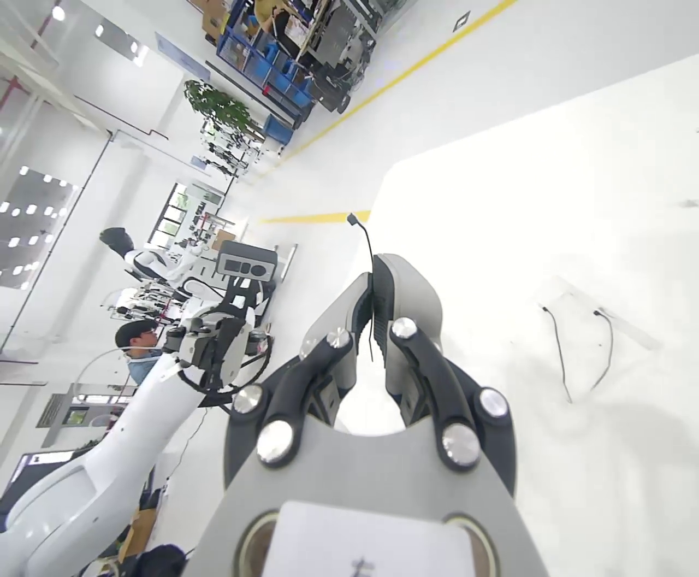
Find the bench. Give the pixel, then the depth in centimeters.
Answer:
(547, 192), 33.0 centimeters

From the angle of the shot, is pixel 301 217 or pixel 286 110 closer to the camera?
pixel 301 217

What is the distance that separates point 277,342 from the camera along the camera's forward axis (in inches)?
92.31

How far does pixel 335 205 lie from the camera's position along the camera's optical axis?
2396mm

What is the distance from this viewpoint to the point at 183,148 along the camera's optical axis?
5544mm

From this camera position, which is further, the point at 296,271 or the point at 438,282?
the point at 296,271

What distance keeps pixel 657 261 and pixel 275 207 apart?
431.5cm

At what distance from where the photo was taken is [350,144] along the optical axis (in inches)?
104.13

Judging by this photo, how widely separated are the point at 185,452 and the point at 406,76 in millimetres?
4790

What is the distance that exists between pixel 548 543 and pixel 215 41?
5388mm

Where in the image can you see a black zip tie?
(368,246)

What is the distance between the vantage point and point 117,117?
4976 mm

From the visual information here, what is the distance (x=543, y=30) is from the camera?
128.3 cm

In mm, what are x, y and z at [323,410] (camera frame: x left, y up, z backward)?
(15, -45, -77)

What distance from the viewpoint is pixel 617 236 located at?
260mm

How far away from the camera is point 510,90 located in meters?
1.311

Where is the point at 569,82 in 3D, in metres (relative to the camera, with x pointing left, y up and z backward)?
(-0.887, 0.835, -1.085)

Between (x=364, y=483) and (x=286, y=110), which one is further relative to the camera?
(x=286, y=110)

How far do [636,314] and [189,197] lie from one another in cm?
717.7
